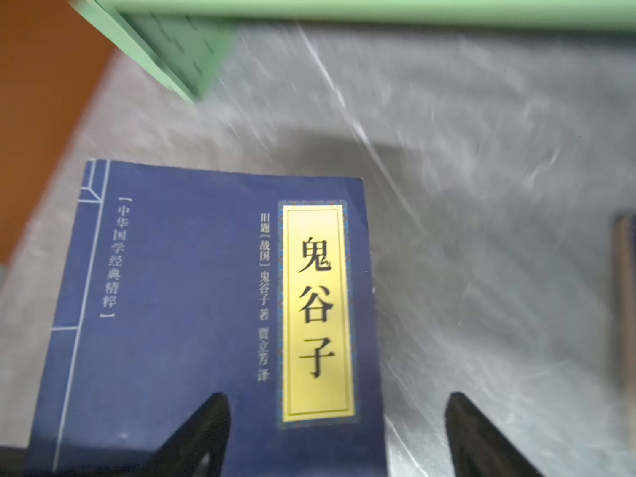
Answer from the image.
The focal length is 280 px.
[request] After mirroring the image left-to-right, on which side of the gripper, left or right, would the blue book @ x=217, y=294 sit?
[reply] right
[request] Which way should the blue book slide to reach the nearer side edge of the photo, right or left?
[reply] left
